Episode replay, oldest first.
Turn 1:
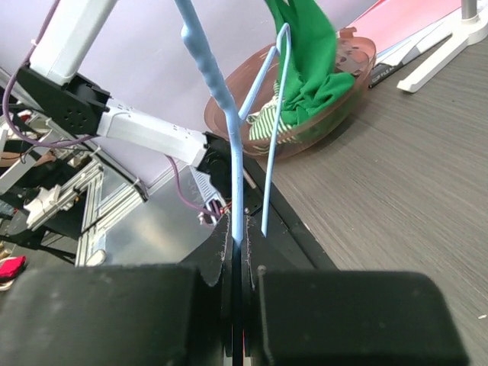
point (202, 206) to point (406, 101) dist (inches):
20
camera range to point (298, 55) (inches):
23
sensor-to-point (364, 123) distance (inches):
24
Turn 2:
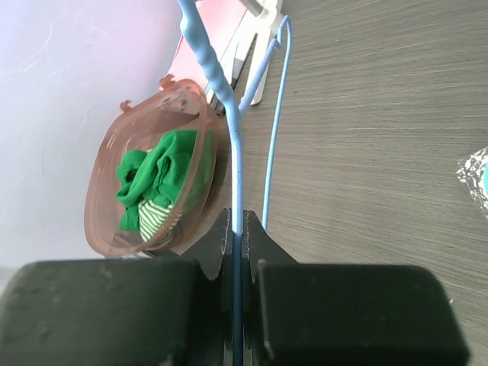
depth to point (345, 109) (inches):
17
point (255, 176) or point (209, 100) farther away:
point (209, 100)
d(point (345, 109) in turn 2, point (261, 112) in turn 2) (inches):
7
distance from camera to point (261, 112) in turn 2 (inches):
22
